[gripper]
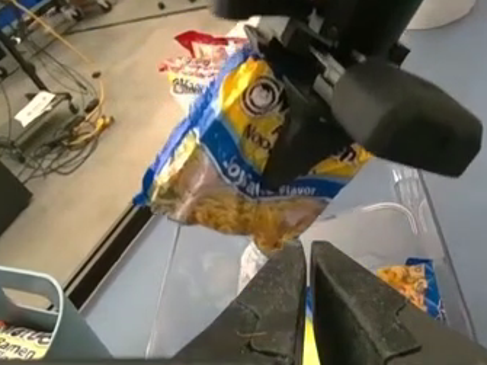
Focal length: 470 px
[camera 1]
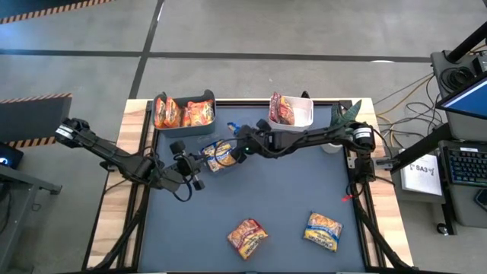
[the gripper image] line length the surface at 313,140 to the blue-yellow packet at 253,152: 1.3 in.
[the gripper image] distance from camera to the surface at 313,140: 9.7 in.
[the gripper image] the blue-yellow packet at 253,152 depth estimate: 10.0 in.
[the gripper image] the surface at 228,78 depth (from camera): 9.7 in.
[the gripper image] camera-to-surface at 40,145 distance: 121.6 in.
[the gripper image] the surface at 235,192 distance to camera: 10.5 in.
